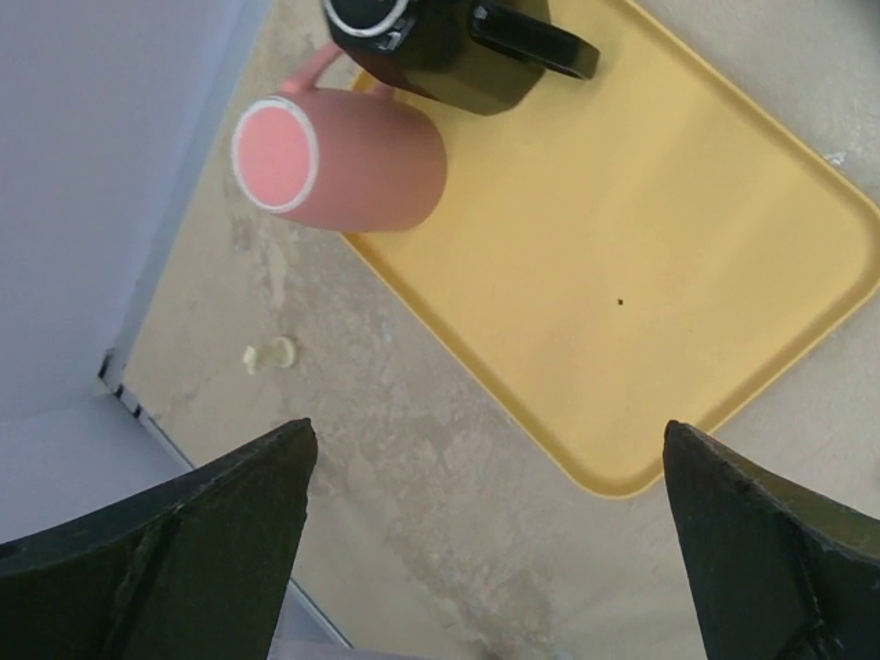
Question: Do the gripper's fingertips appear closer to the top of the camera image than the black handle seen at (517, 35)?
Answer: no

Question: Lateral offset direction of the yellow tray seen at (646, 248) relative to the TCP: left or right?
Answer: right

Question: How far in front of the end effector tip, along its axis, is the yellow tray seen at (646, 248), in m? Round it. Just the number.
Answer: 0.17

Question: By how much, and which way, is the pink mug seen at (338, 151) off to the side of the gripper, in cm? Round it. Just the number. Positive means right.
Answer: -8

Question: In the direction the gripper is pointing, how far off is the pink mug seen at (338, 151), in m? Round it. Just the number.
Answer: 0.18

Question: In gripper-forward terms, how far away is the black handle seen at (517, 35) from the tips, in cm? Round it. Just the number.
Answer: 20

